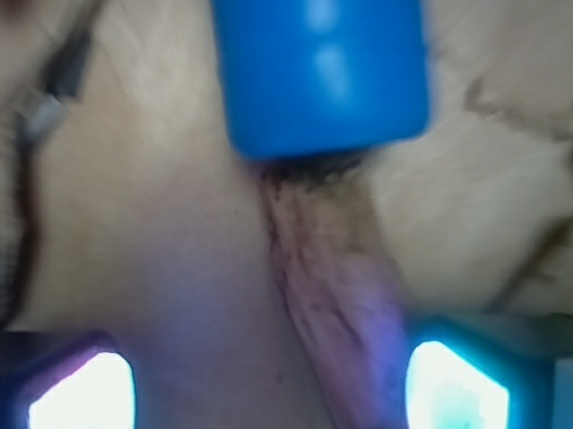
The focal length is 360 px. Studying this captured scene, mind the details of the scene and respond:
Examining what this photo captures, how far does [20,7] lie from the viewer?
8.8 centimetres

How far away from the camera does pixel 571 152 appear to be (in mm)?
107

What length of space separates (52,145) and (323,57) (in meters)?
0.075

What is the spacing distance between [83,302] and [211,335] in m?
0.038

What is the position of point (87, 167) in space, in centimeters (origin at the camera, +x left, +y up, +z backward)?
(5.5, 1.3, -9.4)

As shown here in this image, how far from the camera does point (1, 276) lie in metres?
0.093

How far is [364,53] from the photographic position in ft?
0.251

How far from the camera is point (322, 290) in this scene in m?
0.084

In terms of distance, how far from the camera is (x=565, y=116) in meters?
0.106

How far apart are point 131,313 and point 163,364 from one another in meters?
0.018

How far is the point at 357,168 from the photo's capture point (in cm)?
10.1

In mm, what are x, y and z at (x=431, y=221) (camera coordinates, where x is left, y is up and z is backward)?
(-41, -2, -103)

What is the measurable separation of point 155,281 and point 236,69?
6.0 centimetres

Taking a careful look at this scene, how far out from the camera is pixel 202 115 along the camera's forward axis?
0.315ft
